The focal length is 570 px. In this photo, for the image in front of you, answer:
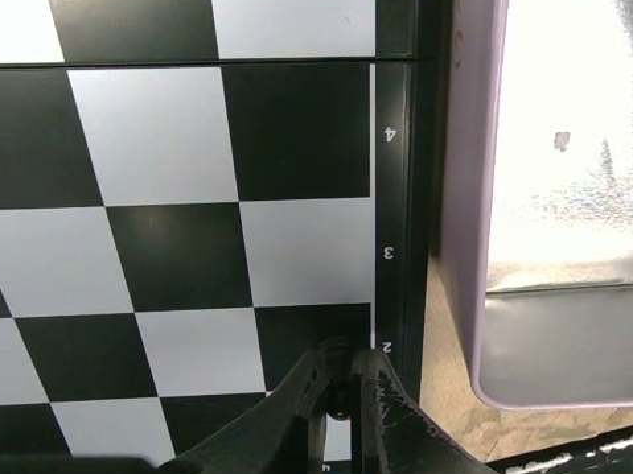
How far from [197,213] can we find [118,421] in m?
0.078

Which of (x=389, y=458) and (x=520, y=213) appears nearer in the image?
(x=389, y=458)

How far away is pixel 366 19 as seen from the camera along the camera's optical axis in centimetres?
11.9

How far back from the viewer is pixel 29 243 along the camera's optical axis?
0.146 metres

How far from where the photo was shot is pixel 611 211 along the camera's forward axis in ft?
0.501

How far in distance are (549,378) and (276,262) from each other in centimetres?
7.4

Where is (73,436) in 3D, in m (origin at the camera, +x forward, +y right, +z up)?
(0.180, -0.074, -0.062)

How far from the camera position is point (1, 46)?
0.124 metres

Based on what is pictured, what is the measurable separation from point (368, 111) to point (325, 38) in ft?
0.059

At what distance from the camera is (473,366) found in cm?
12.0

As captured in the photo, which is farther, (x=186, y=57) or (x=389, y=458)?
(x=186, y=57)

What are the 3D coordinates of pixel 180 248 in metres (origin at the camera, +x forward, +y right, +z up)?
(0.146, -0.033, -0.003)

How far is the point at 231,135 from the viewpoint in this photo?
13.2 cm

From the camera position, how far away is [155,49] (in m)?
0.123

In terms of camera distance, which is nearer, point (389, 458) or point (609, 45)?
point (389, 458)

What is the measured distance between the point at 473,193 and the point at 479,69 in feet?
0.075

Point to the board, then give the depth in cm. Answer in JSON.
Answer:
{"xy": [153, 141], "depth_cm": 13.3}

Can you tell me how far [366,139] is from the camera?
0.131 meters
